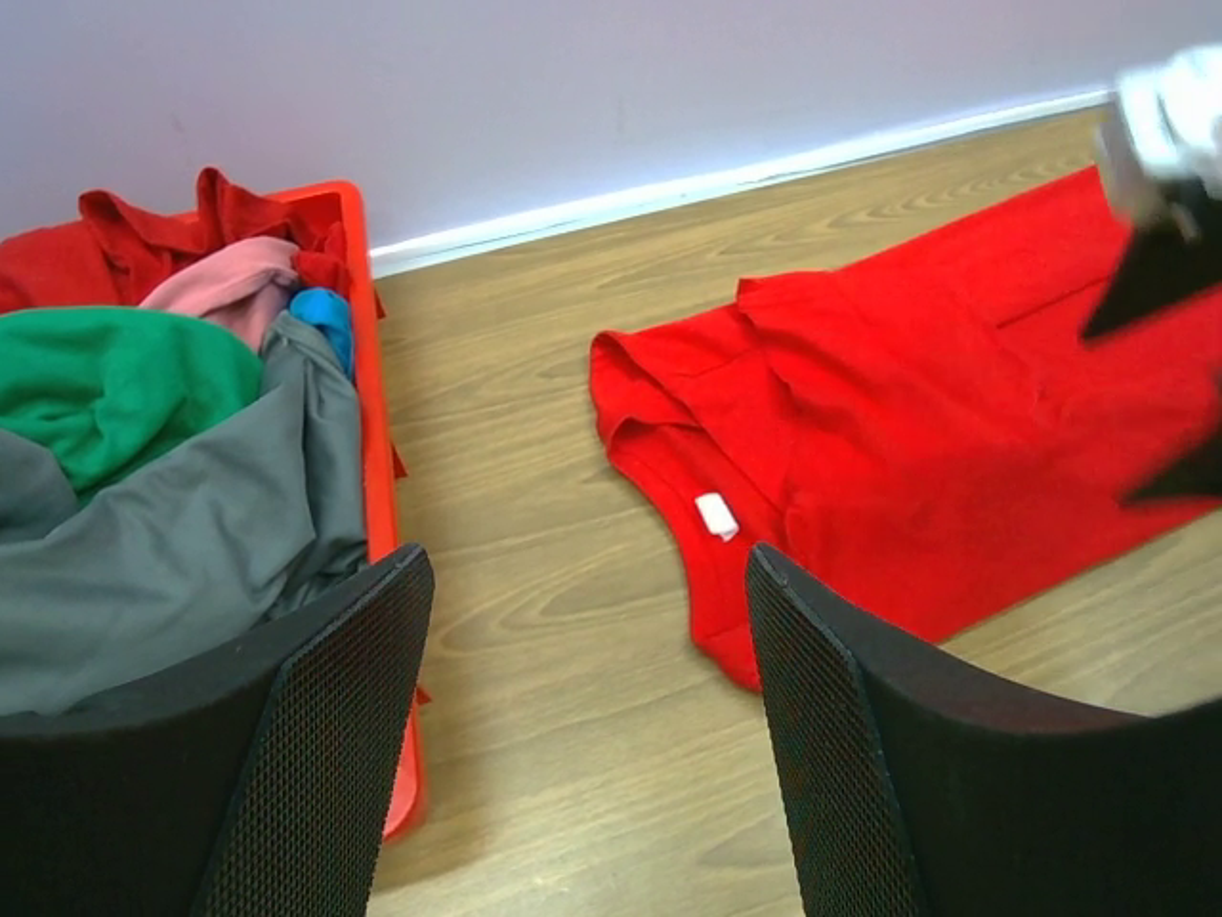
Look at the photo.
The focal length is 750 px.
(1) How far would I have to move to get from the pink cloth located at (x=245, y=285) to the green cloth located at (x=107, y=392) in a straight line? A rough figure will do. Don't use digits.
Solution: Eleven centimetres
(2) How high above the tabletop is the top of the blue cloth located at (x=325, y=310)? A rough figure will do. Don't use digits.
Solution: Ten centimetres
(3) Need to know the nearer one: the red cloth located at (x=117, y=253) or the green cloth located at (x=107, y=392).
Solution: The green cloth
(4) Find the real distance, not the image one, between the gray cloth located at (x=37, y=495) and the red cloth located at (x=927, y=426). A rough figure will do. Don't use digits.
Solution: Forty-six centimetres
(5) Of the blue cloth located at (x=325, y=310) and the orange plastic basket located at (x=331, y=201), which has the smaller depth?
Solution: The blue cloth
